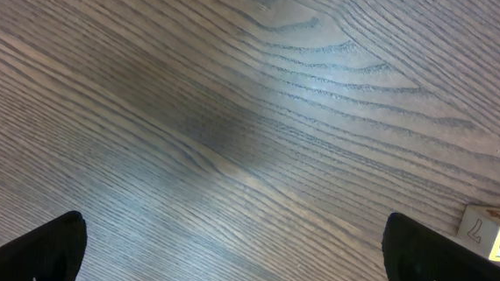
Need to know: does aligning with the cream block at x=484, y=230 require a leftward move of the jaws? Yes or no?
=> no
By how much should the gripper move forward to bring its tips level with the cream block at x=484, y=230? Tell me briefly.
=> Roughly 8.7 cm.
Would the jaws have to travel up or down in the wrist-cam image to be aimed directly at the cream block at x=484, y=230? Tell me briefly.
=> Should be down.
